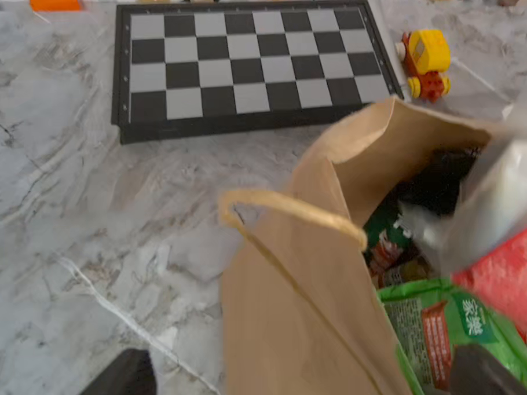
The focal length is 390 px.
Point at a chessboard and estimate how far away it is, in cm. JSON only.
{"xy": [216, 66], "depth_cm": 48.3}
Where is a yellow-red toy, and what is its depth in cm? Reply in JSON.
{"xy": [421, 50], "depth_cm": 53.5}
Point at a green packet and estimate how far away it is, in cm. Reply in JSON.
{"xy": [440, 320], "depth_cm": 24.5}
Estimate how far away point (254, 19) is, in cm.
53.2
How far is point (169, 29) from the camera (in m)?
0.499
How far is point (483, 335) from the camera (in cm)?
22.7
